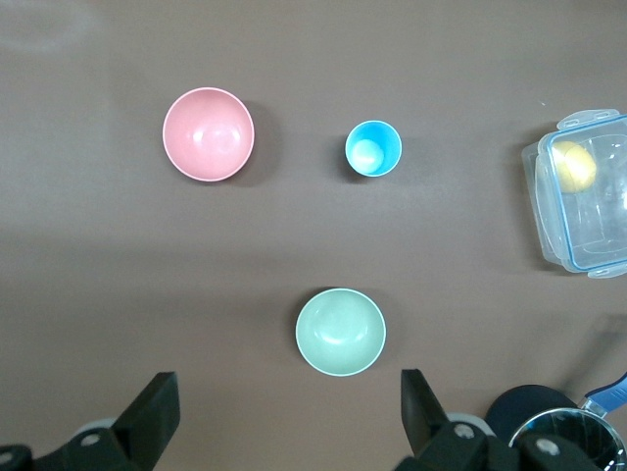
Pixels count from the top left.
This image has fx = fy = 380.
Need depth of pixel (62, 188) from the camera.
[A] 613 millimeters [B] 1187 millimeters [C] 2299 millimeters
A
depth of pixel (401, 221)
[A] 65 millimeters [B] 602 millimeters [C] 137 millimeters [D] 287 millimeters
B
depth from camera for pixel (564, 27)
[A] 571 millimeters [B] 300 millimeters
A
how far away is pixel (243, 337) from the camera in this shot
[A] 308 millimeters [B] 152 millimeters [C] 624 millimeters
C
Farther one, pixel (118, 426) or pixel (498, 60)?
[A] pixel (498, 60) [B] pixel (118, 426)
A
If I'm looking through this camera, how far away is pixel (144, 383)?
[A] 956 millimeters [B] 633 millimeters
B
